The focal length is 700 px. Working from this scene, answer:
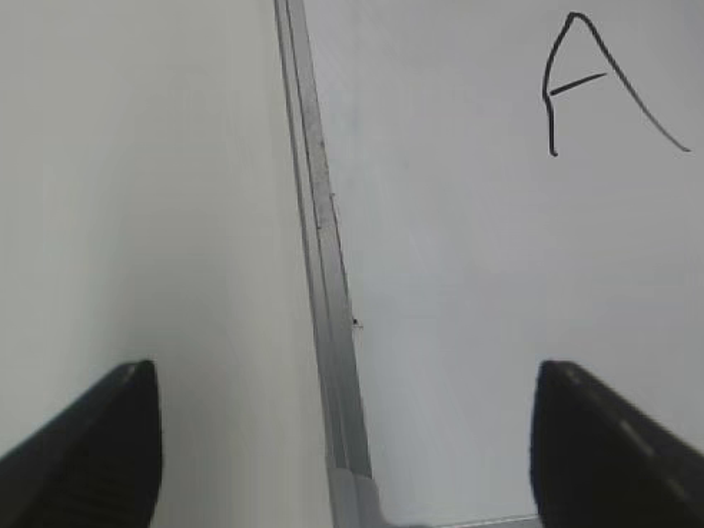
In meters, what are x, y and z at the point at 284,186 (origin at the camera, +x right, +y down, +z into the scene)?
(-0.039, -0.045, 0.402)

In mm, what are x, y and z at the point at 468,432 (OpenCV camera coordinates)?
(55, 79, 341)

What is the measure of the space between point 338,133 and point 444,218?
8.3 cm

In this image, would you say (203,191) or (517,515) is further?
(203,191)

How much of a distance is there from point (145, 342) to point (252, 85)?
176mm

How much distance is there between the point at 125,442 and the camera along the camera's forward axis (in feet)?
0.345

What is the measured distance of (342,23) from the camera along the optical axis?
0.454m

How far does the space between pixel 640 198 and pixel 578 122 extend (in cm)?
5.8

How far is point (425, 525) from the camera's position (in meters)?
0.322

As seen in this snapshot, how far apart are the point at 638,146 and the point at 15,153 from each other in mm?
365

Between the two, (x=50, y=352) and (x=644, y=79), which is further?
(x=644, y=79)

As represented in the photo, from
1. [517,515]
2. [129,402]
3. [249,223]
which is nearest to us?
[129,402]

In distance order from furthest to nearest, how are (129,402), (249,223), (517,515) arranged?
(249,223)
(517,515)
(129,402)

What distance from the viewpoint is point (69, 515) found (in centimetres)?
8.7

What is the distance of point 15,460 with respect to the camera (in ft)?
0.290

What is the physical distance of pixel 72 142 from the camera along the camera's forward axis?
415 mm

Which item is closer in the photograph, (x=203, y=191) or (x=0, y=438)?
(x=0, y=438)

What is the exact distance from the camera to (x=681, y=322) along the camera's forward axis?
1.200ft

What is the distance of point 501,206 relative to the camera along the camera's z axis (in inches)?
15.52

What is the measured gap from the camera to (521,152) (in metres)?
0.410

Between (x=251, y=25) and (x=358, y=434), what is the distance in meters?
0.275

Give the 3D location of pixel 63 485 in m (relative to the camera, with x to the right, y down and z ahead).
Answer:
(-0.035, 0.027, 0.085)

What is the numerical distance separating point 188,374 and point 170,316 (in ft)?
0.108
